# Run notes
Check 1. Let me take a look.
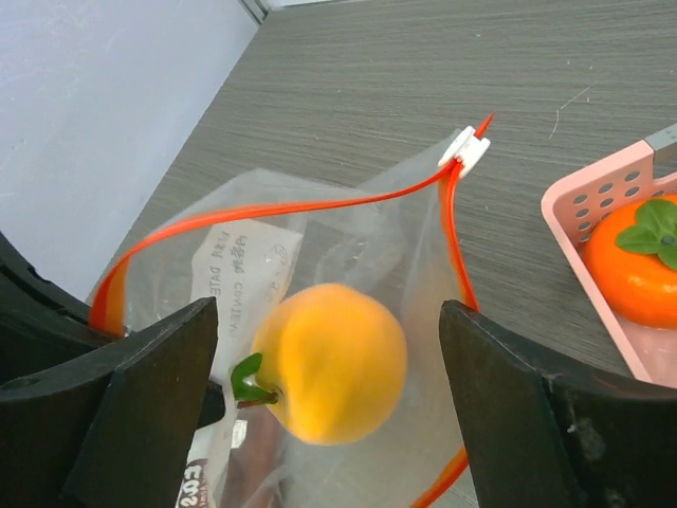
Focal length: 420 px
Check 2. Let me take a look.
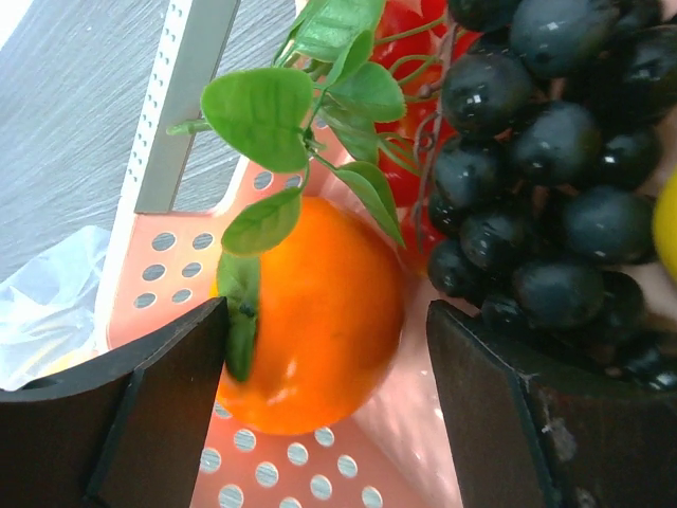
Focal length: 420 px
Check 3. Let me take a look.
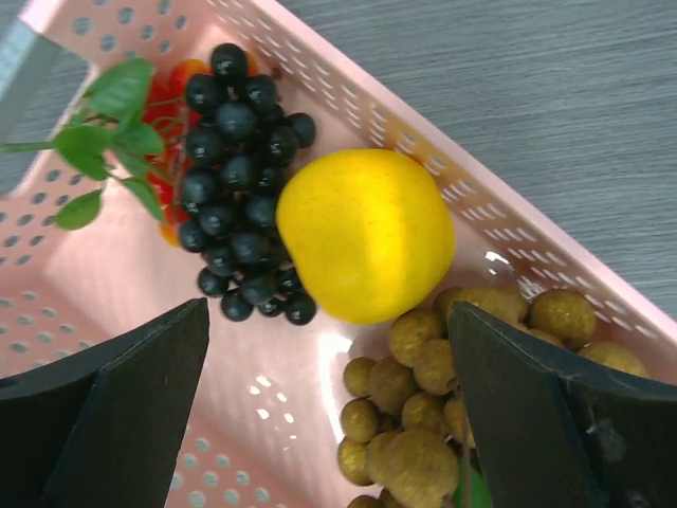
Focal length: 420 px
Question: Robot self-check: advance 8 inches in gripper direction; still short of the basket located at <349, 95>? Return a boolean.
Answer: False

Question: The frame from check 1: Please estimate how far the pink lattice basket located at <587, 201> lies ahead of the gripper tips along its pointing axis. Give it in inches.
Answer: 4 inches.

